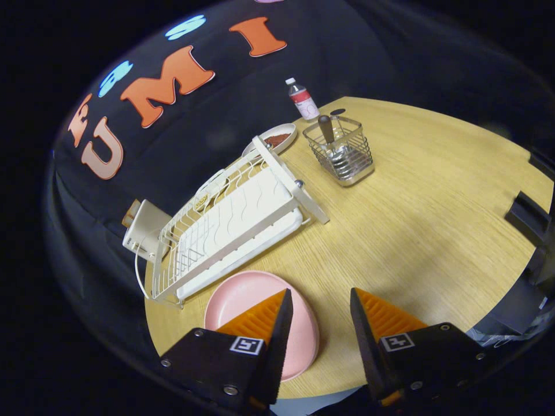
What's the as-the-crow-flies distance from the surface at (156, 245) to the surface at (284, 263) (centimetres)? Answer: Around 46.6 centimetres.
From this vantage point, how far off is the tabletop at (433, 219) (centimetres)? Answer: Its depth is about 17.4 centimetres.
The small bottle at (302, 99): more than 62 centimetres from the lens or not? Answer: nope
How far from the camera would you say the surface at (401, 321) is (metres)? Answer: 0.071 metres from the camera.
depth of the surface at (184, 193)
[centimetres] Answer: It's about 78.9 centimetres away.
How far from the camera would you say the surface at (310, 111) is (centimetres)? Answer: Looks like 50.3 centimetres.
